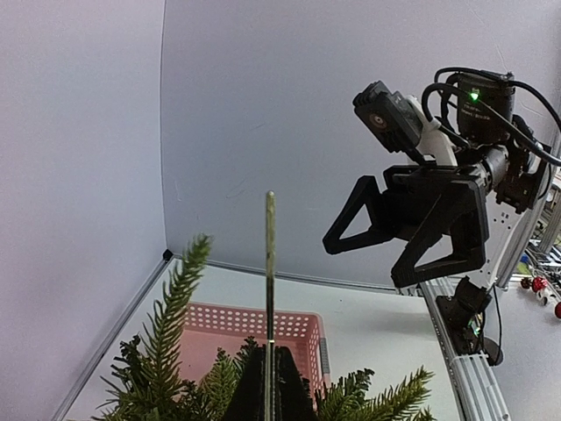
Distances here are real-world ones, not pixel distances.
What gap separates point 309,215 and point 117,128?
0.487m

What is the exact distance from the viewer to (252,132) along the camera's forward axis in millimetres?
672

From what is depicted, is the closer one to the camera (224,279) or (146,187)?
(146,187)

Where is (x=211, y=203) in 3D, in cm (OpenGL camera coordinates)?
(-15.6, 0.7, -76.0)

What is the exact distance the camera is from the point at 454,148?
22.6 cm

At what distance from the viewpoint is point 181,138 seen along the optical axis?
0.700 metres

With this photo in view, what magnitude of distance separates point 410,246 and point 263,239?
0.627m

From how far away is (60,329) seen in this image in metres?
0.387

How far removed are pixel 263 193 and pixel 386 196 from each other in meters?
0.479

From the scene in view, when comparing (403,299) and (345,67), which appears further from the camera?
(403,299)

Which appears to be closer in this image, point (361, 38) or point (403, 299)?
point (361, 38)

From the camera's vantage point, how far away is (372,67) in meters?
0.577

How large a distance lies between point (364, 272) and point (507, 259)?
1.601ft

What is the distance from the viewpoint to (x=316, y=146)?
0.667 meters

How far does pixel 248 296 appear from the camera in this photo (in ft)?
2.290

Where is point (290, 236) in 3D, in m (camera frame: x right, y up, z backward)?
(0.047, -0.079, -0.769)

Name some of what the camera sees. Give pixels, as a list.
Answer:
- star (270, 281)

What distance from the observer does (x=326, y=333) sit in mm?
604
